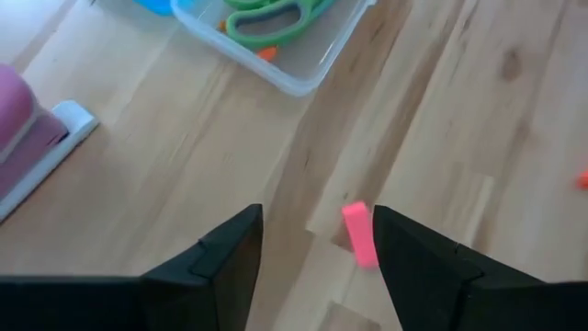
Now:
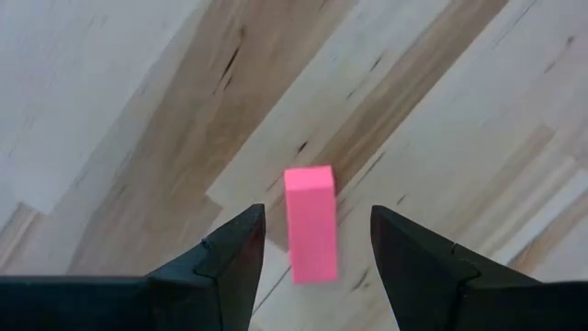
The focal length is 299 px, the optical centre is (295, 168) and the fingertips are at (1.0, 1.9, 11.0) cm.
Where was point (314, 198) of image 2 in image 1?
[359, 217]
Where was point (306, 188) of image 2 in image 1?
[354, 213]
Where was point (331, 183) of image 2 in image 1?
[365, 208]
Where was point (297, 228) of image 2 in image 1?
[355, 235]
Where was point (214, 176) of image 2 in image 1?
[308, 216]
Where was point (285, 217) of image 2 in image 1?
[348, 231]
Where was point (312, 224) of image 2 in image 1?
[362, 231]
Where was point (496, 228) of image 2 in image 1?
[455, 226]
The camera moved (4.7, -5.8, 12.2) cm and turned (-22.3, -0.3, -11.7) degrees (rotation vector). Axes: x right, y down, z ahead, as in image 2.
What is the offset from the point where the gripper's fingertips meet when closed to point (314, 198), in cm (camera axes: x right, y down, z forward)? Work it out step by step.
Same point in image 1: (359, 217)
Lens distortion: small
With the camera's turn undone = (359, 217) rotated by (22.3, 0.3, 11.7) degrees = (362, 112)
Parallax in y = 112 - 198 = -86 px
Pixels from centre = 112 - 168 = -56 px
Depth = (focal length * move down - pixels from centre * move ahead) / parallax = (299 * (-5.8) - (-56) * 12.2) / (-86) = (-1734.2 - (-683.2)) / (-86) = -1051 / (-86) = 12.2 cm
Right of the camera = (x - centre x) * depth / focal length = (314 - 295) * 12.2 / 299 = 0.8 cm
Down from the camera = (y - centre y) * depth / focal length = (198 - 168) * 12.2 / 299 = 1.2 cm
Offset = (right, down, depth) - fingertips = (0.8, 1.2, 12.2) - (1.0, 1.9, 11.0) = (-0.2, -0.7, 1.2) cm
Between the fingers? maybe
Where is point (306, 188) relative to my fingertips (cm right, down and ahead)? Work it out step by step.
Same point in image 1: (354, 213)
Lens distortion: small
With the camera's turn undone = (354, 213) rotated by (22.3, 0.3, 11.7) degrees = (358, 107)
Parallax in y = 107 - 188 = -81 px
Pixels from centre = 107 - 168 = -61 px
Depth = (focal length * move down - pixels from centre * move ahead) / parallax = (299 * (-5.8) - (-61) * 12.2) / (-81) = (-1734.2 - (-744.2)) / (-81) = -990 / (-81) = 12.2 cm
Right of the camera = (x - centre x) * depth / focal length = (306 - 295) * 12.2 / 299 = 0.4 cm
Down from the camera = (y - centre y) * depth / focal length = (188 - 168) * 12.2 / 299 = 0.8 cm
Offset = (right, down, depth) - fingertips = (0.4, 0.8, 12.2) - (1.0, 1.9, 11.0) = (-0.6, -1.1, 1.2) cm
Between the fingers? no
